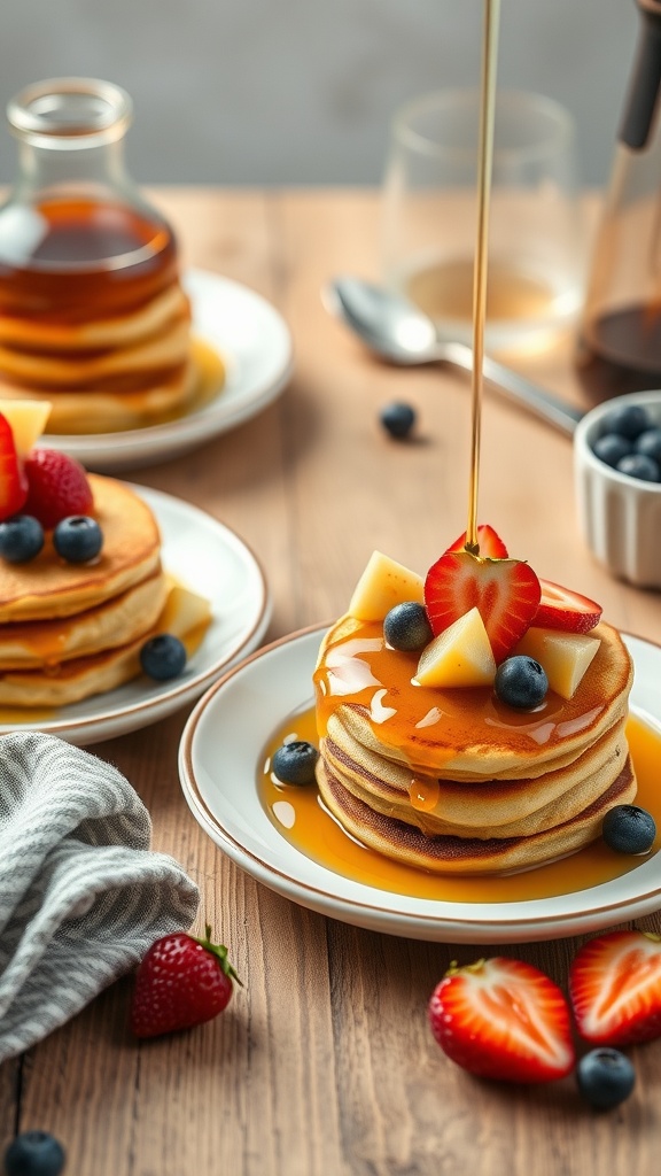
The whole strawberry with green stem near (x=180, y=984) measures 3 centimetres across.
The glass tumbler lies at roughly 99 centimetres from the camera.
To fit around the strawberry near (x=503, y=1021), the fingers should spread 3 centimetres.
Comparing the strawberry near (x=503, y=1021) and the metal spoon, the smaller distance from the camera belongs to the strawberry.
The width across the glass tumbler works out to 9 centimetres.
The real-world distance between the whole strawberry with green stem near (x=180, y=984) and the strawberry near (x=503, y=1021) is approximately 9 centimetres.
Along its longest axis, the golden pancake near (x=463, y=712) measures 9 centimetres.
